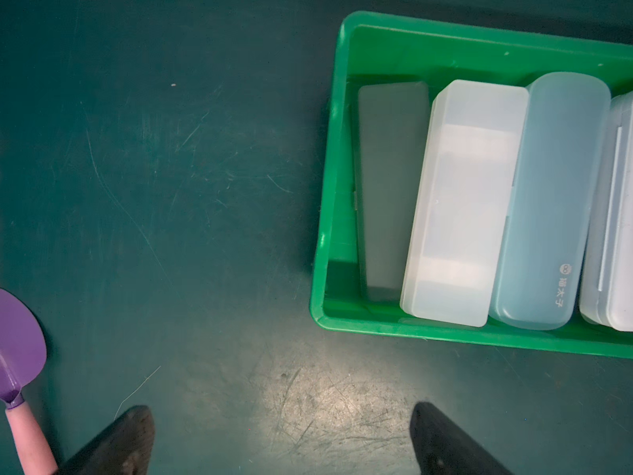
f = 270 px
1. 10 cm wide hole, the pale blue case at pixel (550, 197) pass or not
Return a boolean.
true
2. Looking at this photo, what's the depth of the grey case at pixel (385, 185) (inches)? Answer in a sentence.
The distance between the lens and the grey case at pixel (385, 185) is 10.3 in.
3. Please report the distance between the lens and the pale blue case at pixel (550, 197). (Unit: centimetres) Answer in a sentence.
The camera is separated from the pale blue case at pixel (550, 197) by 24.4 cm.
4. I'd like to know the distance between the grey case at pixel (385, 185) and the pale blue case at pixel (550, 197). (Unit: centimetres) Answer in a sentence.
The direct distance between the grey case at pixel (385, 185) and the pale blue case at pixel (550, 197) works out to 14.7 cm.
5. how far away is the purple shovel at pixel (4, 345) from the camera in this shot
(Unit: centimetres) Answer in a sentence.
The purple shovel at pixel (4, 345) sits 27.3 cm from the camera.
